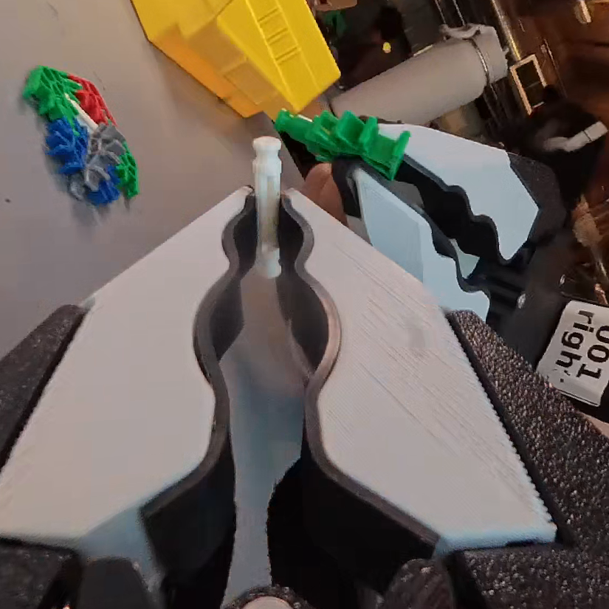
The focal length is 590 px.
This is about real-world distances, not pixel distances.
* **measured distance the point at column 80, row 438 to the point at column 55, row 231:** 15 centimetres
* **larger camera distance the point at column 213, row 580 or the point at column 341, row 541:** the point at column 213, row 580
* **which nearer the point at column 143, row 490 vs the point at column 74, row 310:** the point at column 143, row 490
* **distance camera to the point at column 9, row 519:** 7 centimetres
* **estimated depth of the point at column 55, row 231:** 21 centimetres
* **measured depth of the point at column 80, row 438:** 7 centimetres
